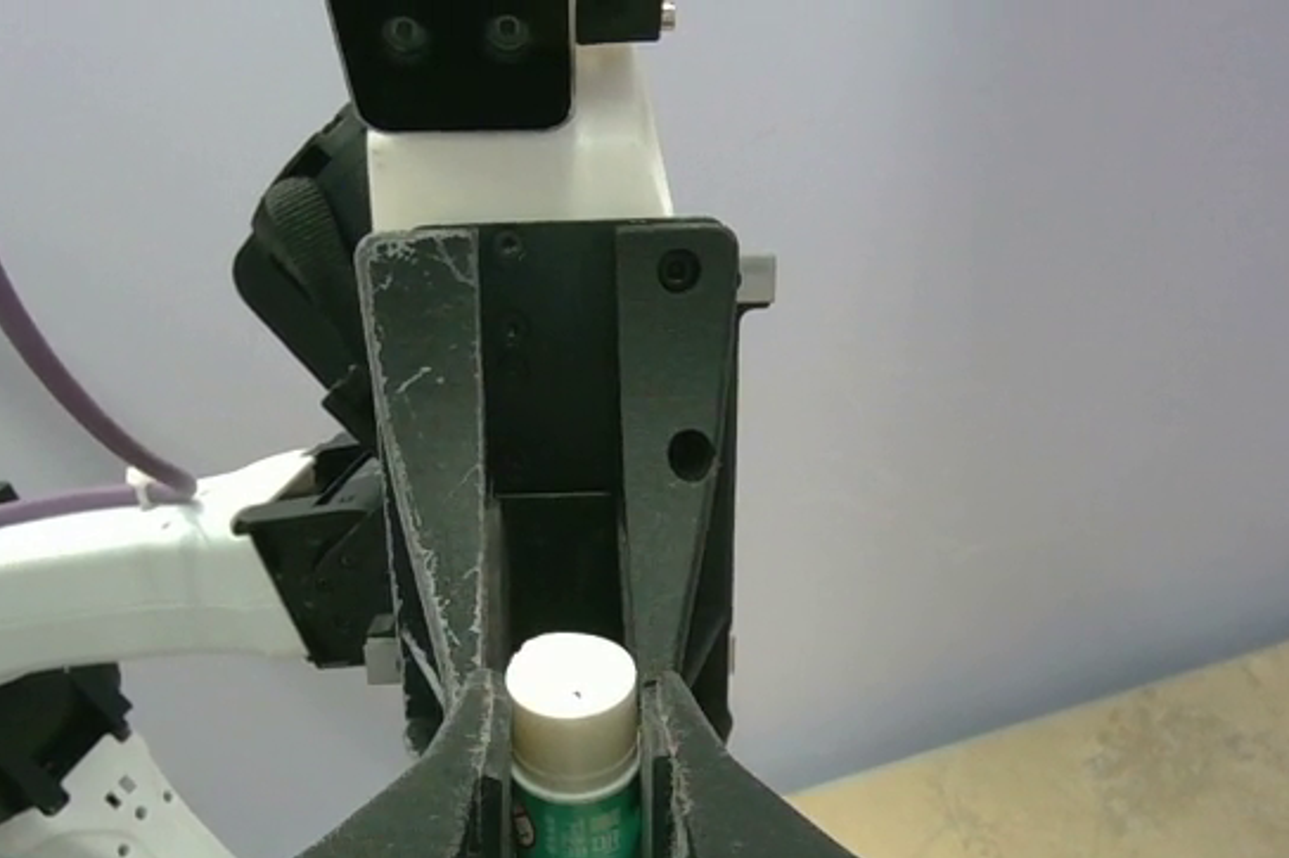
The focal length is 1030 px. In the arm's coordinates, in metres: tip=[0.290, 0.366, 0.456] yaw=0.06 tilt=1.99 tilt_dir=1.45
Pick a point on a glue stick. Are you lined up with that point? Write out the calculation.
Glue stick: pixel (576, 799)
Where the gripper would land if it went straight down: (579, 764)
Error right in the picture: about 0.000 m
Error up in the picture: about -0.012 m
Picture right, in the arm's axes = (cos(yaw), sin(yaw)) = (cos(0.06), sin(0.06)) = (0.998, 0.060)
Picture up, in the arm's axes = (-sin(yaw), cos(yaw)) = (-0.060, 0.998)
Move = error right * picture right + error up * picture up = 0.000 * (0.998, 0.060) + (-0.012) * (-0.060, 0.998) = (0.001, -0.012) m
Goal = tip + move = (0.290, 0.366) + (0.001, -0.012) = (0.291, 0.354) m
Length of the move = sqrt(0.001^2 + (-0.012)^2) = 0.012 m
Lined up (within 0.02 m)? 0.012 < 0.02, so yes
